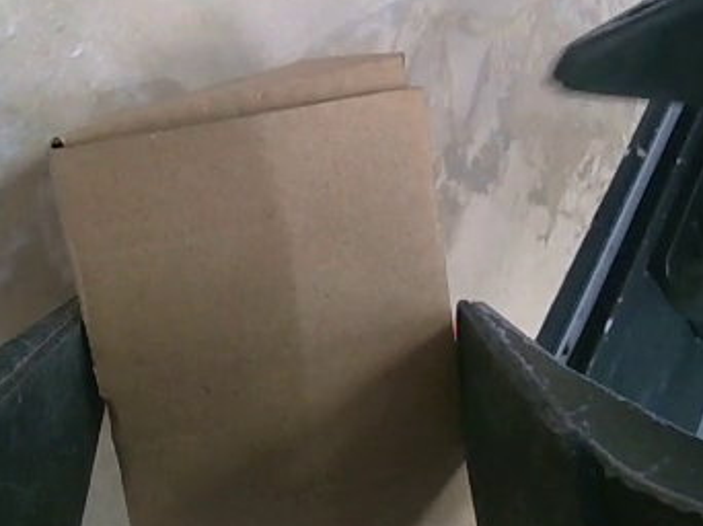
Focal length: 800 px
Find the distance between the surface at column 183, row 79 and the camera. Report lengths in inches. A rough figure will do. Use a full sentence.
From where the picture was taken, the surface at column 183, row 79 is about 9 inches away.

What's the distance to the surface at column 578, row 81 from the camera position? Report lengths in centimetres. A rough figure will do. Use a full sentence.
The distance from the camera to the surface at column 578, row 81 is 22 centimetres.

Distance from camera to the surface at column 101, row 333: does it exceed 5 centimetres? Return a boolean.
True

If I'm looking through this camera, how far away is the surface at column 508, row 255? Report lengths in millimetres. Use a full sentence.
The range from the camera to the surface at column 508, row 255 is 358 millimetres.

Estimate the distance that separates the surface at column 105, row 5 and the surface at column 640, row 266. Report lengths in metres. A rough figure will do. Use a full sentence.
The surface at column 105, row 5 and the surface at column 640, row 266 are 0.32 metres apart.

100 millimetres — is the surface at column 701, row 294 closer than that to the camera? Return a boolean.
False

